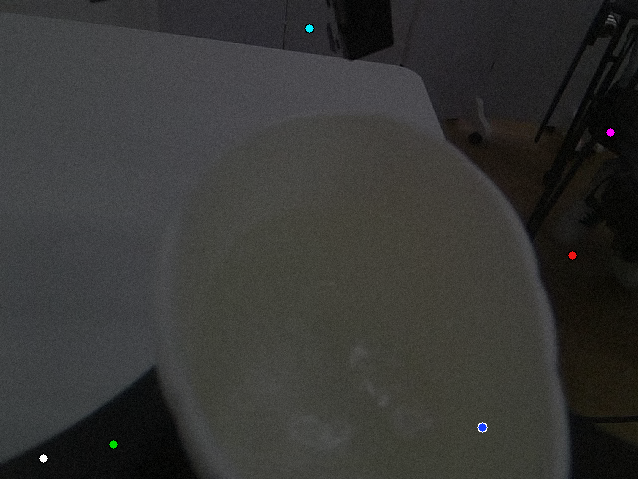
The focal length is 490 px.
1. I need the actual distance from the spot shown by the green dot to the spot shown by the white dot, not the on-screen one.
0.3 inches
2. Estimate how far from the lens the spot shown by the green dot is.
2.7 inches
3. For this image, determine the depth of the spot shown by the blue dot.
3.0 inches
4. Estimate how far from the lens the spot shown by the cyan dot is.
60.5 inches
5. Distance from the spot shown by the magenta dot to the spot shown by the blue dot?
54.0 inches
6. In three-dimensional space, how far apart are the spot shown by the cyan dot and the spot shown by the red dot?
41.7 inches
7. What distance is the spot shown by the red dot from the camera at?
58.2 inches
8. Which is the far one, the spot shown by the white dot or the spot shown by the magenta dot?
The spot shown by the magenta dot
